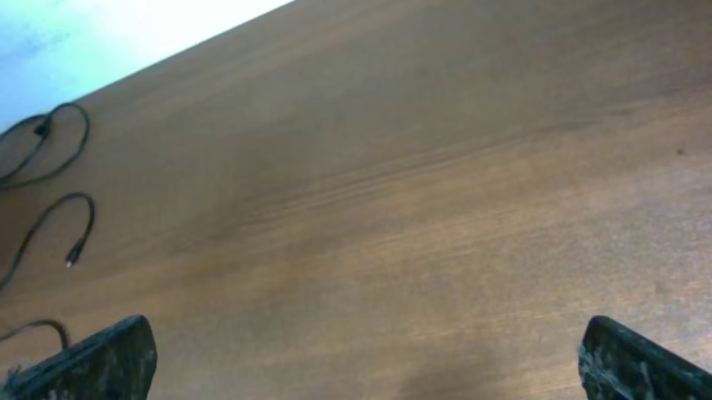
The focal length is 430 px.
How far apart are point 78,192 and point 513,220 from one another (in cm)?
71.5

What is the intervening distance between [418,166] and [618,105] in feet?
0.73

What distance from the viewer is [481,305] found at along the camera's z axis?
16.41 inches

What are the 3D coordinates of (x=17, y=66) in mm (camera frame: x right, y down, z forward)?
(-633, -250, 807)

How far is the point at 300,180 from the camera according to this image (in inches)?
22.45

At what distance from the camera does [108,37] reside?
0.77 meters

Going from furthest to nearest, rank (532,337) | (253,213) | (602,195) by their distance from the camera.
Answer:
(253,213) → (602,195) → (532,337)

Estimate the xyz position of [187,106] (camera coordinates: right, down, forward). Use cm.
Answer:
(-28.7, -16.0, 73.5)

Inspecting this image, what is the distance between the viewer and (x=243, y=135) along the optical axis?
0.65 metres

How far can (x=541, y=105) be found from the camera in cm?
48.0

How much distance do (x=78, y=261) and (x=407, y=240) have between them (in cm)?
52.8

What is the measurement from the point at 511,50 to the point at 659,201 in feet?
0.81

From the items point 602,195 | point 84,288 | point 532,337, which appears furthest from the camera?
point 84,288

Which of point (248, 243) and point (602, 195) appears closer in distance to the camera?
point (602, 195)

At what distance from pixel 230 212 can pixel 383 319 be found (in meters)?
0.27

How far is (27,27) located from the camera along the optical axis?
73.9 cm

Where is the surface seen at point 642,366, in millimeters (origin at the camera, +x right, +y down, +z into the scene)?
(50, 29, 74)

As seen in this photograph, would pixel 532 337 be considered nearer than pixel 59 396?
No

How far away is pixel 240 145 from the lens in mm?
644

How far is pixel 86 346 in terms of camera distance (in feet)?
0.25

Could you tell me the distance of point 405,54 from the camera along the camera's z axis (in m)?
0.59

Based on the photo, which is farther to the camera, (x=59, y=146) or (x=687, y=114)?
(x=59, y=146)
